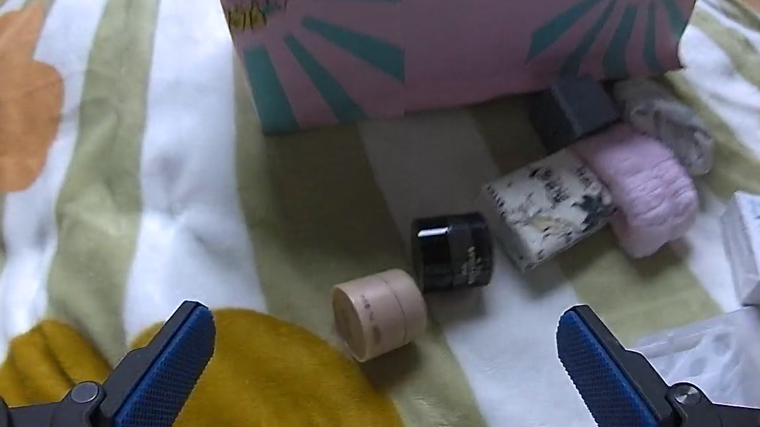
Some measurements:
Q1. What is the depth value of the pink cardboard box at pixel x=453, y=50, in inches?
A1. It's about 8.4 in away.

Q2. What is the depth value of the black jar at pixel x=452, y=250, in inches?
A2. It's about 6.7 in away.

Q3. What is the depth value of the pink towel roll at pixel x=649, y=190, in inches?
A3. It's about 7.1 in away.

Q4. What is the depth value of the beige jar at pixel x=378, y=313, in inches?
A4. It's about 6.0 in away.

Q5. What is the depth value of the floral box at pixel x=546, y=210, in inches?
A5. It's about 7.4 in away.

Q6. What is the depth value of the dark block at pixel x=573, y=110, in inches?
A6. It's about 8.4 in away.

